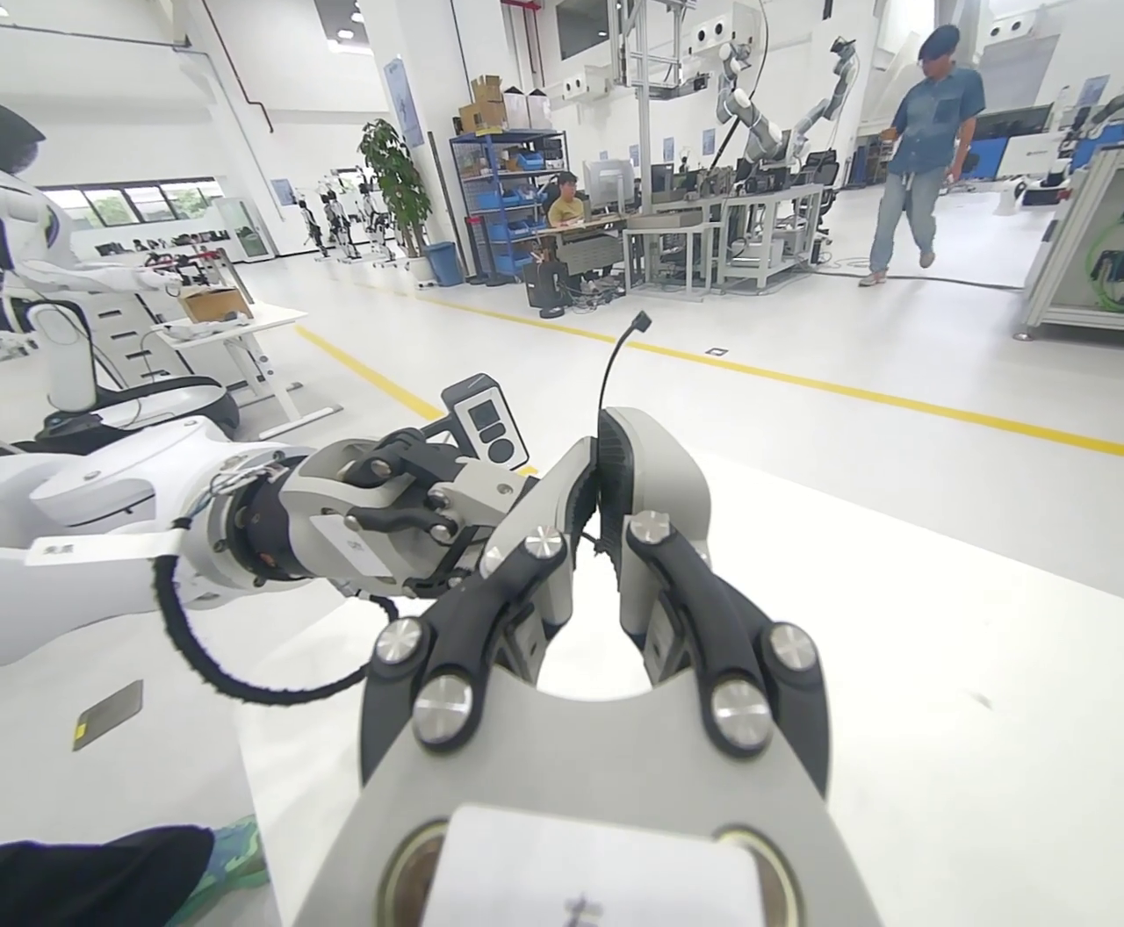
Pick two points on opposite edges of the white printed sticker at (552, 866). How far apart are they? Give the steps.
Physical span ≈ 3.6 cm
Opposite edges: (437, 866), (756, 866)
Apparent span = 756 - 437 = 319 px
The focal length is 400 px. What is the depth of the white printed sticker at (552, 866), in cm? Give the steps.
Distance = focal length · physical span / apparent span = 400 · 3.6 / 319 = 4.5 cm
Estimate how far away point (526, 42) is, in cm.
583.0
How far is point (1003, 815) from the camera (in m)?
0.251
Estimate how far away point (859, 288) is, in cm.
342.7
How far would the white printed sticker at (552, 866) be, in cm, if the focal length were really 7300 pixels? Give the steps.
Distance = focal length · physical span / apparent span = 7300 · 3.6 / 319 = 82.4 cm
